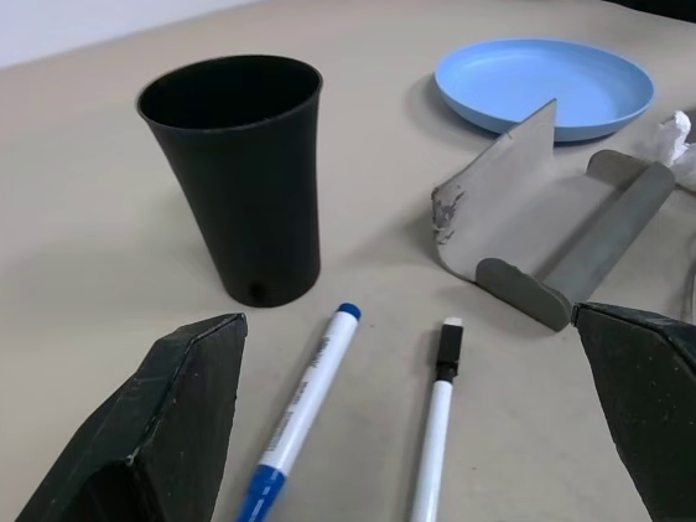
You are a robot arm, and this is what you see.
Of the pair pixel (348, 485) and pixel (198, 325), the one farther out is pixel (348, 485).
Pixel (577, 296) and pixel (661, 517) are 7 inches apart.
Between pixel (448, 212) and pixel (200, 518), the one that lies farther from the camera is pixel (448, 212).
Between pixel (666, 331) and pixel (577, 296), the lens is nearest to pixel (666, 331).
